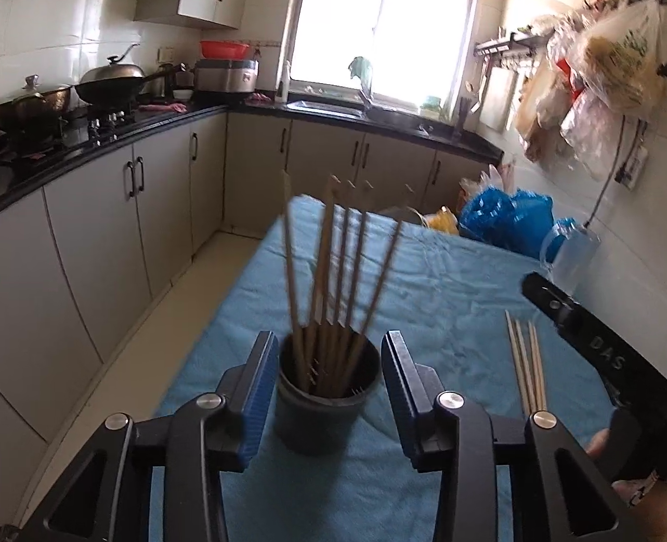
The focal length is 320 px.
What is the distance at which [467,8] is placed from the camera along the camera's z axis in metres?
1.41

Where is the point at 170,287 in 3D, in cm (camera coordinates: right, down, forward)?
(-76.6, 8.2, 136.1)

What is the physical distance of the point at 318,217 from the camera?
63.7 centimetres

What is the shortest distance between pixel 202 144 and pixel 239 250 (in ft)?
2.06

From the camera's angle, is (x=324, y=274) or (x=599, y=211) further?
(x=599, y=211)

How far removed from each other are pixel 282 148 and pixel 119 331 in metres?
1.17

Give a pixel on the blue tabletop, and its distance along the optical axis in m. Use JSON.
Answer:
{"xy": [437, 273], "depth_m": 0.550}

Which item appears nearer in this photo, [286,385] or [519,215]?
[286,385]

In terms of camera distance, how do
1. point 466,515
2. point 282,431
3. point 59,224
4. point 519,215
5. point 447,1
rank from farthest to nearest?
point 447,1
point 519,215
point 59,224
point 282,431
point 466,515

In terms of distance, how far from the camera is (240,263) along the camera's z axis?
163.2 centimetres

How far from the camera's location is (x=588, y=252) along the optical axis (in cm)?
51.9

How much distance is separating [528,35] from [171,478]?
1526 mm

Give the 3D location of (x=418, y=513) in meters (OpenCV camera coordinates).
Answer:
(0.075, 0.217, 0.215)

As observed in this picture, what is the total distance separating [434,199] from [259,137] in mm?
974

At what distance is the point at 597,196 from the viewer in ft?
2.18

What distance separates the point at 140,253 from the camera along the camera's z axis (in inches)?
41.83

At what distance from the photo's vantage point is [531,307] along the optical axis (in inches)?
20.34

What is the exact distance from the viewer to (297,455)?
25.0cm
